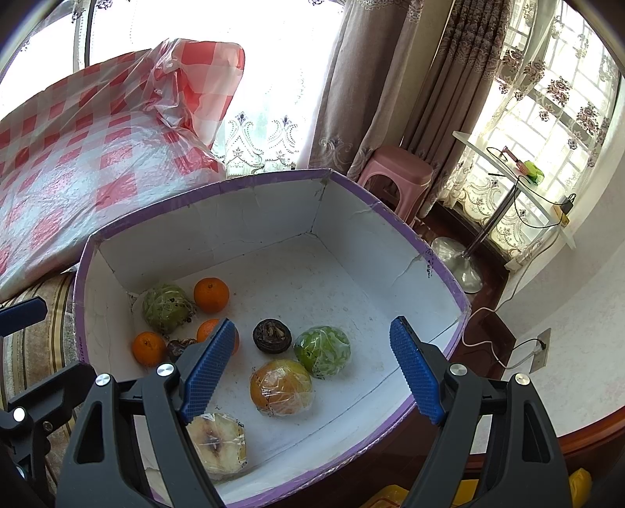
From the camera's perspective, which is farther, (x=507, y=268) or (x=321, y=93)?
(x=507, y=268)

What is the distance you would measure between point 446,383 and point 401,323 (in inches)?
1.56

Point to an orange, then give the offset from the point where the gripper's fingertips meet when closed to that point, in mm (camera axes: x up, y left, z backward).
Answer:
(211,294), offset (-2, 113, -113)

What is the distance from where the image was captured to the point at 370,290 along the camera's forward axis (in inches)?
12.42

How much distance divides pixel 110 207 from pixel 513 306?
1457 mm

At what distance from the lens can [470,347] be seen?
3.136 ft

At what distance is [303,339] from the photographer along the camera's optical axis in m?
0.243

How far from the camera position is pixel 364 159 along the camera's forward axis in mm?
1001

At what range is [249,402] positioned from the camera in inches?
8.09

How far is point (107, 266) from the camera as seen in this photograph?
0.596 ft

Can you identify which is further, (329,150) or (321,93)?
(329,150)

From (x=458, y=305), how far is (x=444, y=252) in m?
1.279

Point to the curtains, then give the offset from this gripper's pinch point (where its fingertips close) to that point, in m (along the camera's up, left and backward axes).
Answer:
(352, 86), offset (0.715, -0.148, -0.629)

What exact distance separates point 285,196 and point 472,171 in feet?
5.106

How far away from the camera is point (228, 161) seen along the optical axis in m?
1.035

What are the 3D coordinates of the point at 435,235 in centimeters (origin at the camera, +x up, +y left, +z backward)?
(15.4, -78.7, -141.9)

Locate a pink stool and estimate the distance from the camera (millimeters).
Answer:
(395,175), 955 millimeters

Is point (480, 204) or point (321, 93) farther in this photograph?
point (480, 204)

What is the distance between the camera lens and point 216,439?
0.496 feet

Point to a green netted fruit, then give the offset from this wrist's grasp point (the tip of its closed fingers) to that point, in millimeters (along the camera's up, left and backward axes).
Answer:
(166, 306), offset (-13, 155, -84)

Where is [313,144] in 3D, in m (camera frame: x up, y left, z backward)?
(0.537, 0.003, -1.038)

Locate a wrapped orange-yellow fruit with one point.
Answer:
(281,387)

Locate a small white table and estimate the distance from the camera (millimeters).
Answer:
(508,171), 663 millimeters
